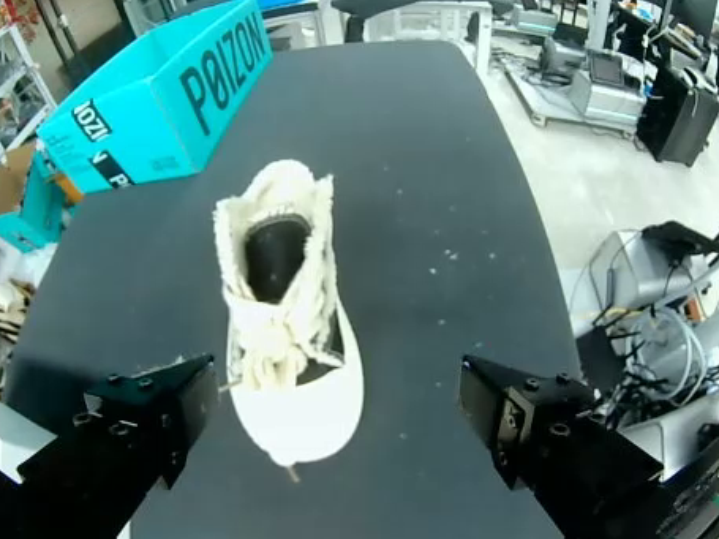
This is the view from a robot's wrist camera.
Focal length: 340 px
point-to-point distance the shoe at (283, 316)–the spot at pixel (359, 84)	17.3 inches
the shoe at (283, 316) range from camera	7.5 inches
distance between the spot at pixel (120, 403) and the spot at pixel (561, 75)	96.9 inches
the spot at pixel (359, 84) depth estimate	19.0 inches
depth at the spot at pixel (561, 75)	63.9 inches
